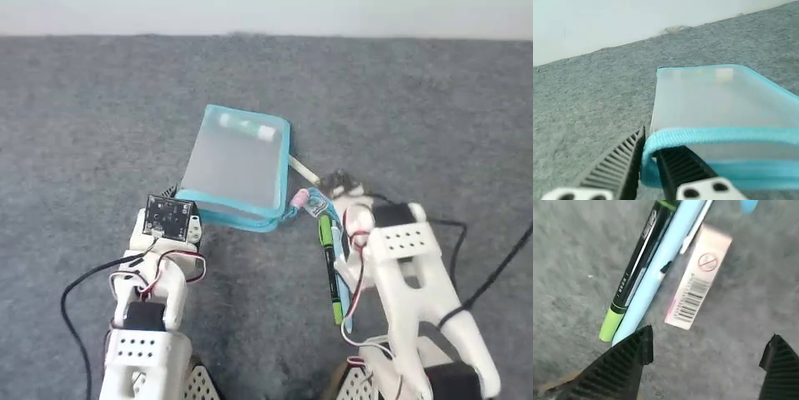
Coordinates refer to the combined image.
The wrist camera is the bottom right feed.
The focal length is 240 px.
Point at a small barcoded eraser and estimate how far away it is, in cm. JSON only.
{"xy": [699, 282], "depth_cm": 12.8}
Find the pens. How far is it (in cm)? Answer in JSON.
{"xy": [658, 253], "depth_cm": 12.9}
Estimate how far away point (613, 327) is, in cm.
15.3
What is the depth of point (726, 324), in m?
0.157
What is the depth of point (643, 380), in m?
0.183
